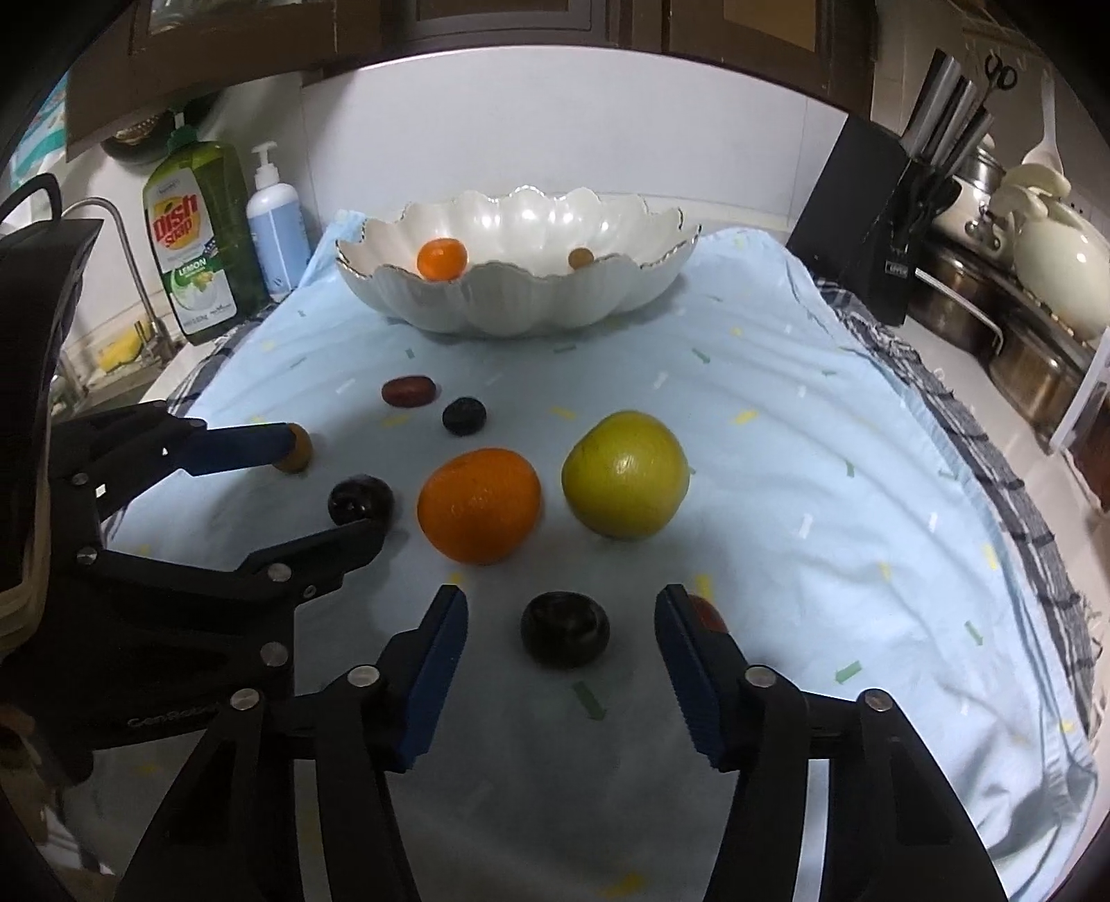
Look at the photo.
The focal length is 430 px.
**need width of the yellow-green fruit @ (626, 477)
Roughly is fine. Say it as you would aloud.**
five centimetres

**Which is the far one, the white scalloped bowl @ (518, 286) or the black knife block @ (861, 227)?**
the black knife block

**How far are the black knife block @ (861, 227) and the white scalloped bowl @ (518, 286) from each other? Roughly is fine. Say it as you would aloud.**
thirty-eight centimetres

